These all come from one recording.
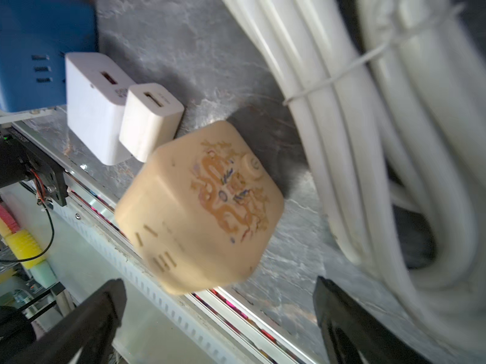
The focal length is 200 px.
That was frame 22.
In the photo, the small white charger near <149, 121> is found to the left of the gripper.
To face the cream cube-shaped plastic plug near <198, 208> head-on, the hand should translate 0.7 cm left and 4.7 cm up.
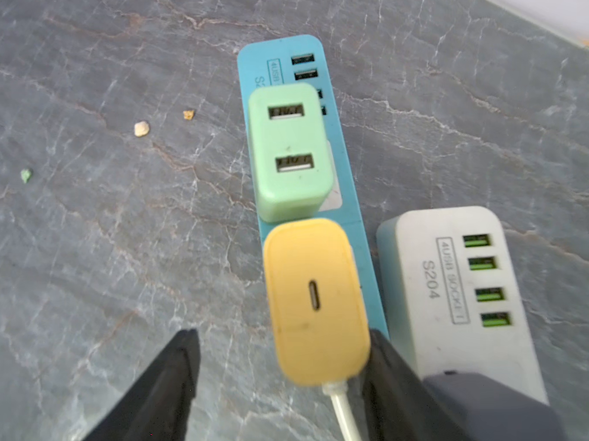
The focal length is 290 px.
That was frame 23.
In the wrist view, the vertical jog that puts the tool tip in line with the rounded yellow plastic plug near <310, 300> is 2.6 cm up.
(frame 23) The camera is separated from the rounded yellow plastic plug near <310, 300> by 7.9 cm.
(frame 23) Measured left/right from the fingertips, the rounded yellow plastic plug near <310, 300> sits 1.0 cm right.
